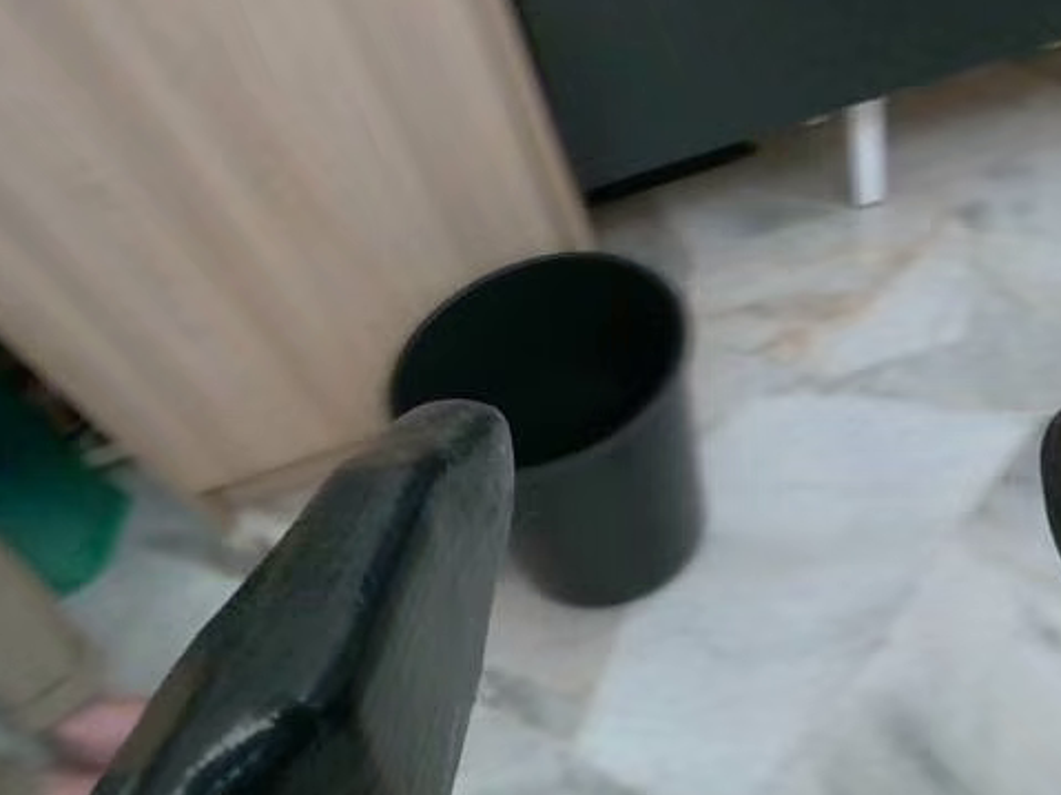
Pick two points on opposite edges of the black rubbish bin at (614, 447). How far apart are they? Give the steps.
True size ≈ 34.1 cm
Edge pixels: (477, 282), (695, 544)
Size in pixels = sqrt((695 - 477)^2 + (544 - 282)^2) = 341 px
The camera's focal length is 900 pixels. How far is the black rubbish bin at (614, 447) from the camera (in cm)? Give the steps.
Depth = focal length * true size / size in pixels = 900 * 34.1 / 341 = 90.0 cm
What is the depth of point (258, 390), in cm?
98.9
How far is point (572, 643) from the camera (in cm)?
93.7
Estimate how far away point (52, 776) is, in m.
0.909
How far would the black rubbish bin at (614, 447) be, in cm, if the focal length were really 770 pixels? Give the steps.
Depth = focal length * true size / size in pixels = 770 * 34.1 / 341 = 77.0 cm
